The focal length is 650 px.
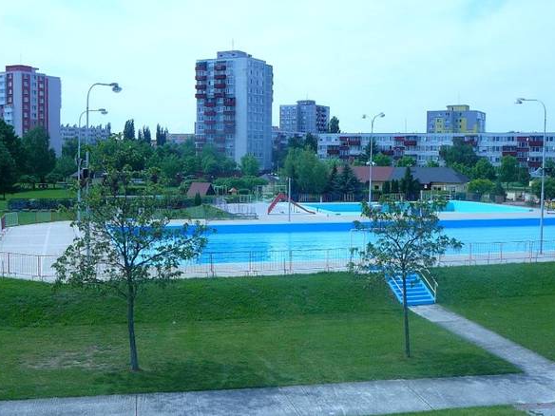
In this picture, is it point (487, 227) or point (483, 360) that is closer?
point (483, 360)

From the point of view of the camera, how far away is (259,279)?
24.1 meters

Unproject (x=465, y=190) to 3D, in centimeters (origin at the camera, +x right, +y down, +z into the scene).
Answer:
(2226, -208, 7678)

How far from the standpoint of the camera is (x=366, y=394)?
14390 millimetres

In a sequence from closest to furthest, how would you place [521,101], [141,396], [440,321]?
[141,396] < [440,321] < [521,101]

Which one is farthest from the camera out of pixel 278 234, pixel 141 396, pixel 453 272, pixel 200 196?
pixel 200 196

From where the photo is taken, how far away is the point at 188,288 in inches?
893

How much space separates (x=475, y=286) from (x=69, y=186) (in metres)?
16.1

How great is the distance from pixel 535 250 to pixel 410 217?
2017cm

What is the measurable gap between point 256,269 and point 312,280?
9.40 ft

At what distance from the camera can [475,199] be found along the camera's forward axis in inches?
2807

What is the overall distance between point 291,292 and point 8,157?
5139 centimetres

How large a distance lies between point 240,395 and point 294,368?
2129mm

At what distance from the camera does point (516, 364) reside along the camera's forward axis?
16.8m

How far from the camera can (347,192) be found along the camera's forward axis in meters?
72.4

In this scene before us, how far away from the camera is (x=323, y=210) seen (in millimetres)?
61606

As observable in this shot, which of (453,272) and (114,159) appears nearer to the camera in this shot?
(114,159)

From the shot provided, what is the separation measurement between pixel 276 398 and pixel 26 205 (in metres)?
45.2

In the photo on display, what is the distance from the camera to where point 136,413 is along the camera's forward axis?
13190 millimetres

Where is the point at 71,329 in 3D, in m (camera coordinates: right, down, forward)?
(-6.21, 3.66, 19.80)

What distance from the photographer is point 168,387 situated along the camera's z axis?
14.7 m

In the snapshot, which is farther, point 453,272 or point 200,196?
point 200,196

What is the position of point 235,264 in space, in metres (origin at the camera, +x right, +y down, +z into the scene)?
(-1.75, 2.34, 27.00)
